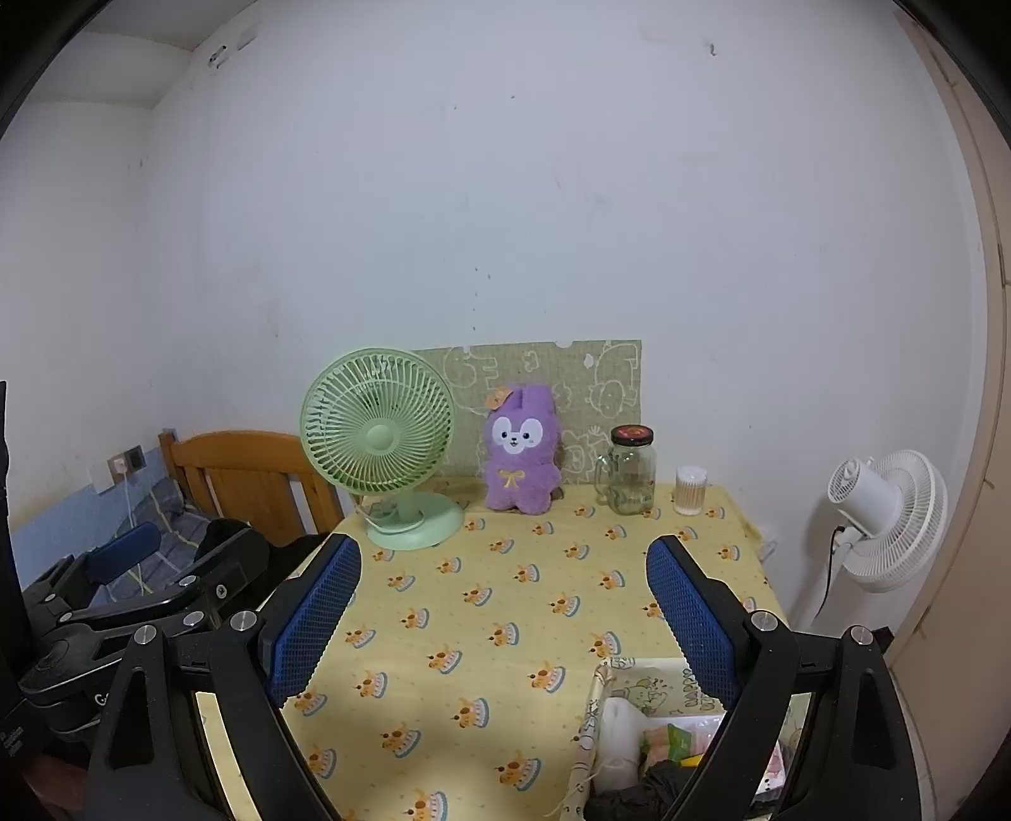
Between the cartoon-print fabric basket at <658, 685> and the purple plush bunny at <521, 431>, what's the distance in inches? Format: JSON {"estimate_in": 18.7}
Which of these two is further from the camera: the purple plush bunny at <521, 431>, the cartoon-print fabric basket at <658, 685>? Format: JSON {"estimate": "purple plush bunny"}
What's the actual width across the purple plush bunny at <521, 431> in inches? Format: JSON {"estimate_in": 4.6}
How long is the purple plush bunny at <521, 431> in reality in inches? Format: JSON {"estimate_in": 8.9}
